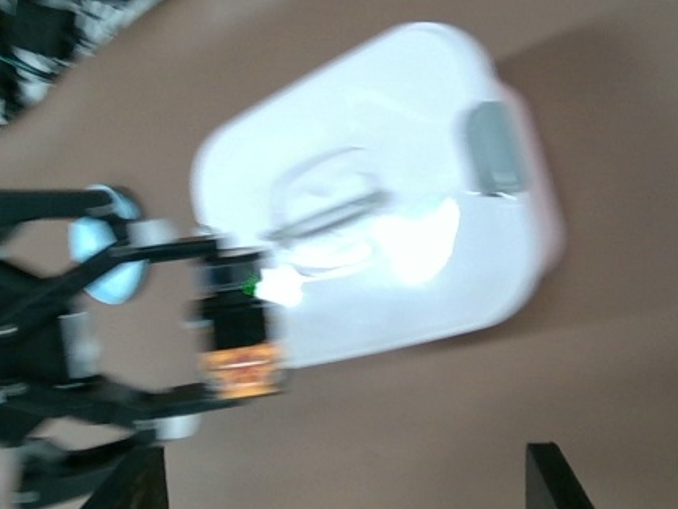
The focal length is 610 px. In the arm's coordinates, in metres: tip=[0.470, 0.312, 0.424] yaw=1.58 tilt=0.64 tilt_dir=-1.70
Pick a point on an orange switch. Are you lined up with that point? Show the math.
Orange switch: pixel (242, 371)
Where the gripper would land, going straight down: (671, 288)
Error right in the picture ~ -0.127 m
Error up in the picture ~ -0.011 m
Picture right, in the arm's axes = (cos(yaw), sin(yaw)) = (cos(1.58), sin(1.58)) = (-0.009, 1.000)
Picture up, in the arm's axes = (-sin(yaw), cos(yaw)) = (-1.000, -0.009)
Move = error right * picture right + error up * picture up = -0.127 * (-0.009, 1.000) + (-0.011) * (-1.000, -0.009) = (0.012, -0.127) m
Target = tip + move = (0.470, 0.312) + (0.012, -0.127) = (0.482, 0.185) m
Length of the move = sqrt(0.012**2 + (-0.127)**2) = 0.128 m
Lined up (within 0.02 m)? 0.128 >= 0.02, so no
